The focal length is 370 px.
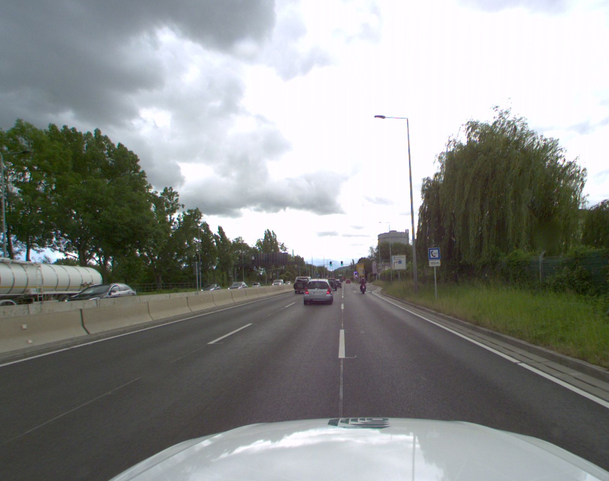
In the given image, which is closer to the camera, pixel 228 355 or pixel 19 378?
pixel 19 378

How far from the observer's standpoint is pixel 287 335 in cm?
1016

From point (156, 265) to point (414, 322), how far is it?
62.0 meters

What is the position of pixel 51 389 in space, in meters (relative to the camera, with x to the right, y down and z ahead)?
(-3.67, 2.19, 5.83)

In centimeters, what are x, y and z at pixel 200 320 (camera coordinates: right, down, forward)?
(-399, 313, 1503)

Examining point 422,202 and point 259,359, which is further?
point 422,202

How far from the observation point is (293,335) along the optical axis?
1035 cm

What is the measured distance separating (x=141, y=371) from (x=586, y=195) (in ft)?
95.0

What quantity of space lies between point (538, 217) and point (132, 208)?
38.3 meters

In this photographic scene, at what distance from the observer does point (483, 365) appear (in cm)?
591

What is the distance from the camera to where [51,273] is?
26389 millimetres

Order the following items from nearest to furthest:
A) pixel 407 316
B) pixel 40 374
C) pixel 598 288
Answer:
pixel 40 374 → pixel 598 288 → pixel 407 316

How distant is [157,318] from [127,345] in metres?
5.39

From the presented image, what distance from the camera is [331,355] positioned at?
23.8 ft

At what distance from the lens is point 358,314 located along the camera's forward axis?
51.0ft

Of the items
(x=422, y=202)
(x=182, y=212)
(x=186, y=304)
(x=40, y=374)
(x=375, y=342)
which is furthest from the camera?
(x=182, y=212)

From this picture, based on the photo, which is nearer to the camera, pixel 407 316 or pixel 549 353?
pixel 549 353

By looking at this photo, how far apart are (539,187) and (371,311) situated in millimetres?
13600

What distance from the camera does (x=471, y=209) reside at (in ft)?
70.0

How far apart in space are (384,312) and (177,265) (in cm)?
6584

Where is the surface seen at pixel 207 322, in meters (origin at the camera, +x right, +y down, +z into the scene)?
(-3.55, 3.05, 14.29)

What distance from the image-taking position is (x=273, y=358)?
287 inches

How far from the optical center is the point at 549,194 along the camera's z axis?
931 inches
